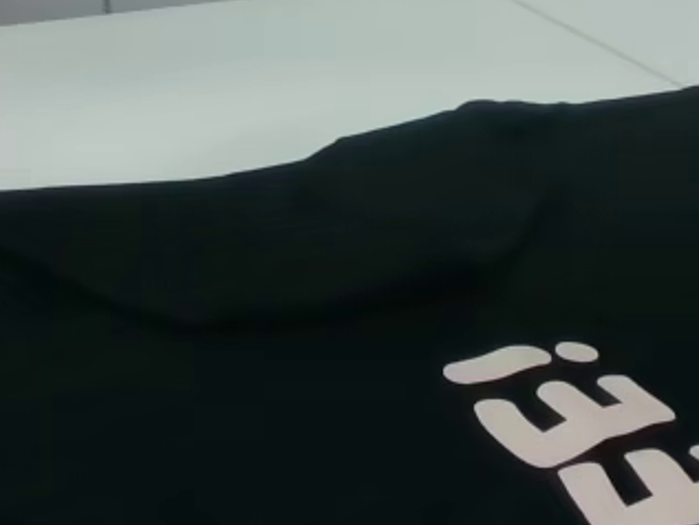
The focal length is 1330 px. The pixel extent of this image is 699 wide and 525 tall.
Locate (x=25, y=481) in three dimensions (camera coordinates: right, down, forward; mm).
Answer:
(-89, 60, 373)

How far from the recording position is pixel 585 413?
398mm

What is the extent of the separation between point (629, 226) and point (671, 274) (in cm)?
3.9

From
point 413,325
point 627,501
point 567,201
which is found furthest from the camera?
point 567,201

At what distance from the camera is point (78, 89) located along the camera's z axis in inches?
25.75

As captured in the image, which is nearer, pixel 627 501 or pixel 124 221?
pixel 627 501

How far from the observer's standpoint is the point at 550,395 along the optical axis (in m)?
0.406

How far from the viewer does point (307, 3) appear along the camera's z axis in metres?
0.785

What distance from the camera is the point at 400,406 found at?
40.2 centimetres

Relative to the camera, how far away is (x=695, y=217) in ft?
1.695

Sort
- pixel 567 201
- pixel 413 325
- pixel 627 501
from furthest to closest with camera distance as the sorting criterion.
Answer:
pixel 567 201 → pixel 413 325 → pixel 627 501

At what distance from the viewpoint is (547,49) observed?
0.706 meters

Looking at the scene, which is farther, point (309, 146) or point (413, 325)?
point (309, 146)

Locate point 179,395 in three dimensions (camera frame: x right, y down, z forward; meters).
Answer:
(-0.051, 0.040, 0.408)

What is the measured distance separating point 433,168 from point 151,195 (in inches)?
4.59

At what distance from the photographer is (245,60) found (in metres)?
0.691

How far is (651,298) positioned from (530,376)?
0.225 ft

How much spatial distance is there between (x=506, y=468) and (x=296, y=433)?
61mm

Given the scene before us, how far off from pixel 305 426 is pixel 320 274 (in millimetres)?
90

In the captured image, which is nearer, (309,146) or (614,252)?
(614,252)

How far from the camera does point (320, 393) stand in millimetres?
408

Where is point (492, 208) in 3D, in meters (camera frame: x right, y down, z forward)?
(0.056, -0.021, 0.521)

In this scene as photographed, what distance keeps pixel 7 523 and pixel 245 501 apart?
0.062 metres
